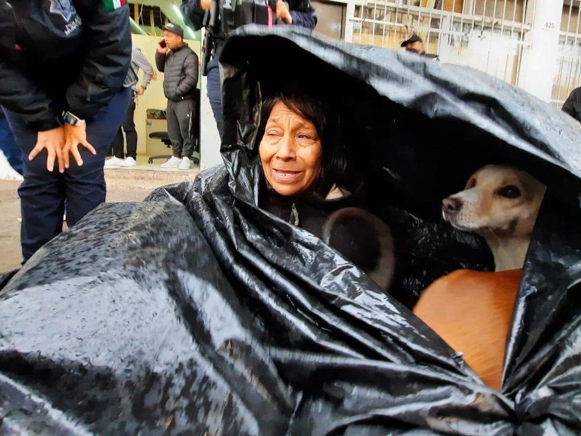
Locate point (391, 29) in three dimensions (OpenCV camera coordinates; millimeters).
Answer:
(1145, -2145, 5578)

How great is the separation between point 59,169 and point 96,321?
3.67ft

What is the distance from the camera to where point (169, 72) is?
15.9 feet

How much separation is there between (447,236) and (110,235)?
2.73ft

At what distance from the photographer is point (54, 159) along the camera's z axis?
161 centimetres

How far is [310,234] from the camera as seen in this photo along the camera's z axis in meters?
0.96

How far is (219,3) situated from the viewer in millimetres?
2080

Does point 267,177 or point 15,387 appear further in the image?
point 267,177

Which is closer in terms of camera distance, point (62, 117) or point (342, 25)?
point (62, 117)

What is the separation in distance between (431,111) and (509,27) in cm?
611

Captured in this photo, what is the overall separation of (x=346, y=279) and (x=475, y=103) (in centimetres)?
38

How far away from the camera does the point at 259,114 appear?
50.6 inches

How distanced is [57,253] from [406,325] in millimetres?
578

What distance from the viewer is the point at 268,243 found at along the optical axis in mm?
969

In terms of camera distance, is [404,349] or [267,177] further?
[267,177]

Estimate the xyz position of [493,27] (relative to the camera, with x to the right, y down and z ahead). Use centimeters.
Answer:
(249, -233, 595)

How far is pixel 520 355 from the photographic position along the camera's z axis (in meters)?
0.76

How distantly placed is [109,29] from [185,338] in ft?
3.70

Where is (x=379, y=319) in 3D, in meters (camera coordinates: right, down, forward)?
(0.15, 0.17, 0.82)

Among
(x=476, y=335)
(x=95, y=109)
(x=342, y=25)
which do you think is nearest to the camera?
(x=476, y=335)

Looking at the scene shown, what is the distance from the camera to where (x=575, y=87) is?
623 cm

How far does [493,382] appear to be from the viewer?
2.65ft

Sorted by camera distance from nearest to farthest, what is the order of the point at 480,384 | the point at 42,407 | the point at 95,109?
the point at 42,407, the point at 480,384, the point at 95,109
